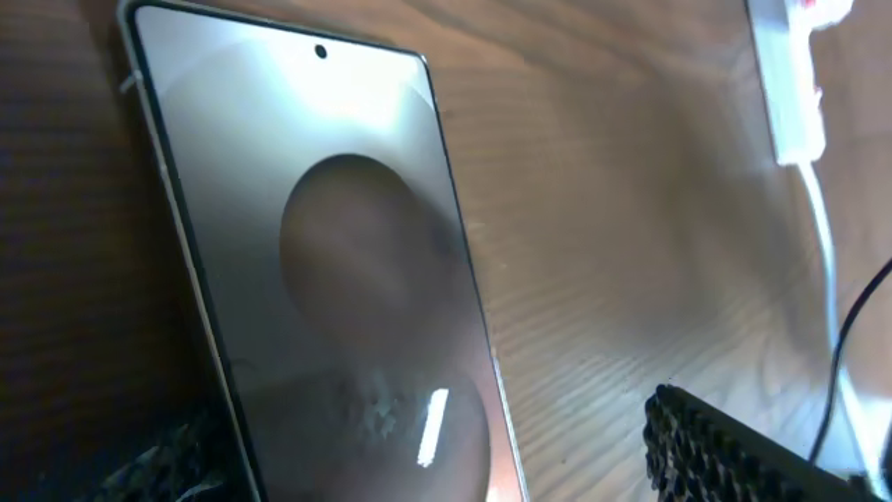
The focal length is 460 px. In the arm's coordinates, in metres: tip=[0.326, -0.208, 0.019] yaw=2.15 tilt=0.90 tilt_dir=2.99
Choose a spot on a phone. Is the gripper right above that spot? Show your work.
Phone: pixel (293, 117)
Going straight down, the gripper lands at: (387, 398)
Gap right in the picture: about -0.029 m
Gap up in the picture: about 0.064 m
Picture right, in the arm's axes = (cos(yaw), sin(yaw)) = (cos(2.15), sin(2.15)) = (-0.547, 0.837)
Picture up, in the arm's axes = (-sin(yaw), cos(yaw)) = (-0.837, -0.547)
Move = gap right * picture right + gap up * picture up = -0.029 * (-0.547, 0.837) + 0.064 * (-0.837, -0.547) = (-0.038, -0.059) m
Goal = tip + move = (0.326, -0.208) + (-0.038, -0.059) = (0.288, -0.267) m
Distance to move = sqrt((-0.038)^2 + (-0.059)^2) = 0.070 m
Lined up (within 0.02 m)? 0.070 >= 0.02, so no
